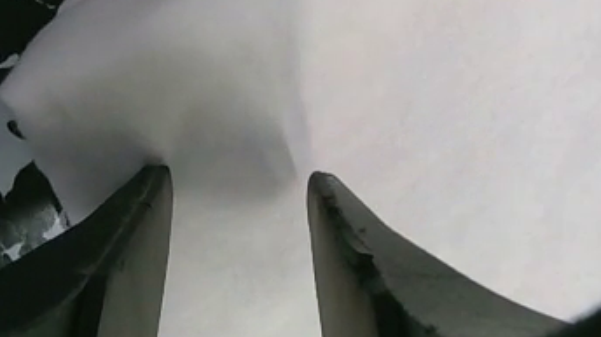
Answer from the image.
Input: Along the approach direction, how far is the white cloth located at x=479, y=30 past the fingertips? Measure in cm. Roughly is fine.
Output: 6 centimetres
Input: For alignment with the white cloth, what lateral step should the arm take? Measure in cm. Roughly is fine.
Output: 7 centimetres to the right
